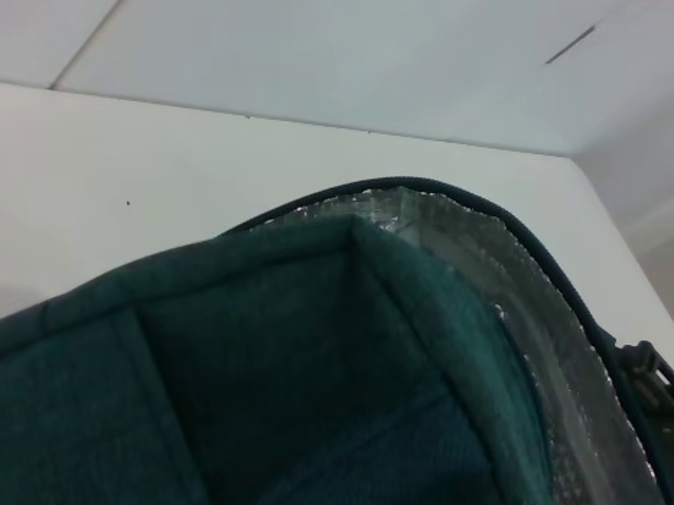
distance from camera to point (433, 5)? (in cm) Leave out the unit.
52.4
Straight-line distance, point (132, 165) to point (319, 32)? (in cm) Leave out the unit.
13.3
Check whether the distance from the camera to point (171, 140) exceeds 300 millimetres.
Yes
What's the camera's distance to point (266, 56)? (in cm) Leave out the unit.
50.1
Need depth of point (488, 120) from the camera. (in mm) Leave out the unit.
731
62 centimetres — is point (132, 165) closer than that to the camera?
Yes
